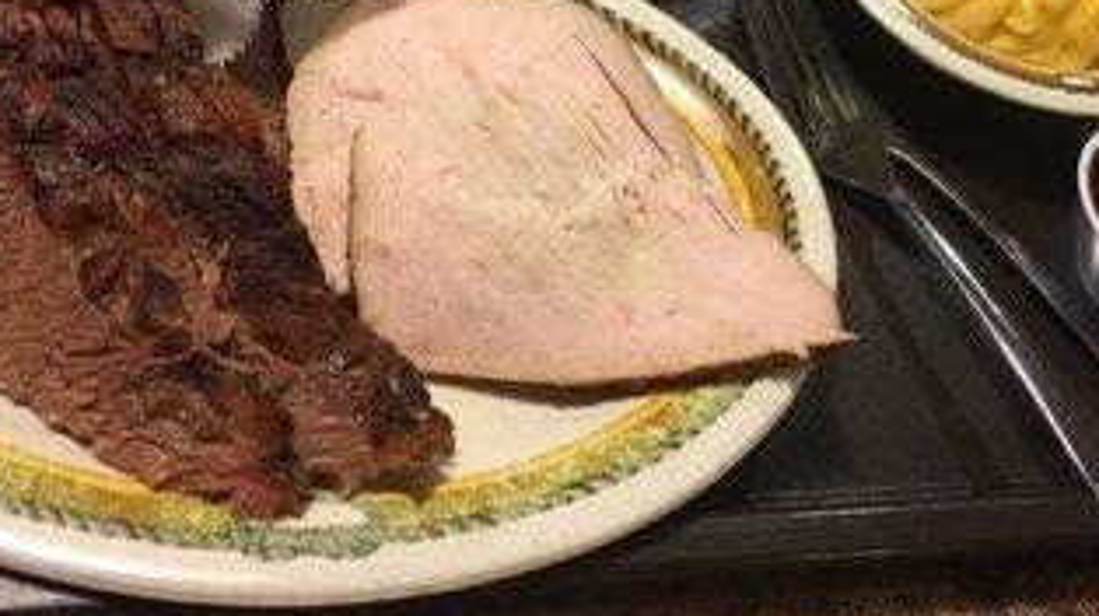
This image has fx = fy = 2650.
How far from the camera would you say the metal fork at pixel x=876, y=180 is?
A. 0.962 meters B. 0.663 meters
B.
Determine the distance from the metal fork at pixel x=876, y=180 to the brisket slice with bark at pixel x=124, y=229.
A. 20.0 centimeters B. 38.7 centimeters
A.
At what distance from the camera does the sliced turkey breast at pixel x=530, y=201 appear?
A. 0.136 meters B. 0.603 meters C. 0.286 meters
B.
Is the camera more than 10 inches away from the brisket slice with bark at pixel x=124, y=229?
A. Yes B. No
A.
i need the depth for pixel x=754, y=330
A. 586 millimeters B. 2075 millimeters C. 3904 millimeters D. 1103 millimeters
A.
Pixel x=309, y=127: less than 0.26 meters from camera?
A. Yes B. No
B.
